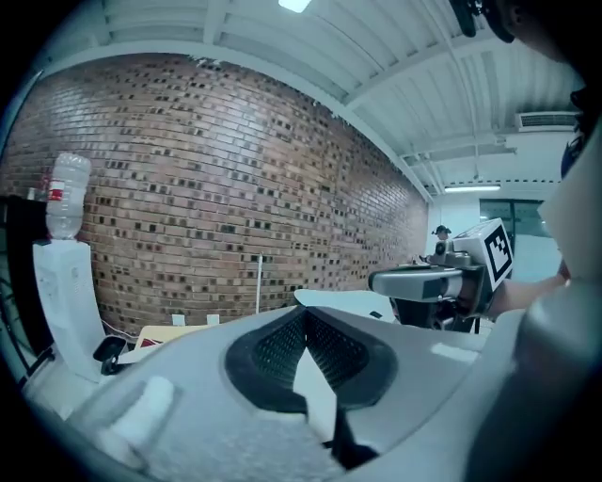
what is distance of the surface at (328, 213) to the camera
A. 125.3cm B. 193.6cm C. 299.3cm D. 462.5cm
A
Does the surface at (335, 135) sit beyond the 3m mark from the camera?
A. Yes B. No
B
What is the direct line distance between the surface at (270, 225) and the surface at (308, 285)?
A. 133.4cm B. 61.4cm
B
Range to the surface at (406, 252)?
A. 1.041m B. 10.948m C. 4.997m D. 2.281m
D
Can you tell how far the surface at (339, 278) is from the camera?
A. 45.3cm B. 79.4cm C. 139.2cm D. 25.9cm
C
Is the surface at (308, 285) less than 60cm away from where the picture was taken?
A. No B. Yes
A
